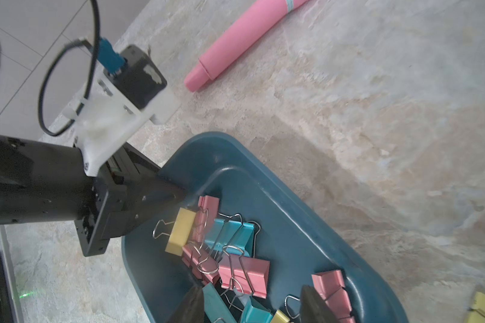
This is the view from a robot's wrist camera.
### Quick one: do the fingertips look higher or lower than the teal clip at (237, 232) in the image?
In the image, the fingertips appear lower than the teal clip at (237, 232).

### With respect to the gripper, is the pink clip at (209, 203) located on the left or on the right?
For the pink clip at (209, 203), it's left.

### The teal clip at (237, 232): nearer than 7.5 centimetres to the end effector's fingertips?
No.

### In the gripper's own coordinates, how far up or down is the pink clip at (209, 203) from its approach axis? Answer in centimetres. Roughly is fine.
The up/down offset of the pink clip at (209, 203) from the tool axis, in gripper coordinates, is 4 centimetres down.

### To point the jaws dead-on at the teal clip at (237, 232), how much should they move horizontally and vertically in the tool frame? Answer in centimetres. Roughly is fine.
To line the gripper up with the teal clip at (237, 232) in its own frame, it should move 2 centimetres to the left and 6 centimetres down.

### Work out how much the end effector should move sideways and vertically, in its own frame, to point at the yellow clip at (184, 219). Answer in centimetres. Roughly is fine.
It's 8 centimetres to the left and 6 centimetres down in the gripper's frame.

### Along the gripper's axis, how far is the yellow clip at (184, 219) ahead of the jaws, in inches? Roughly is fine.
Roughly 5 inches.

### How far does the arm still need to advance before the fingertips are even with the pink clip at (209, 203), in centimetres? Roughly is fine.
Roughly 14 centimetres ahead of the tips.

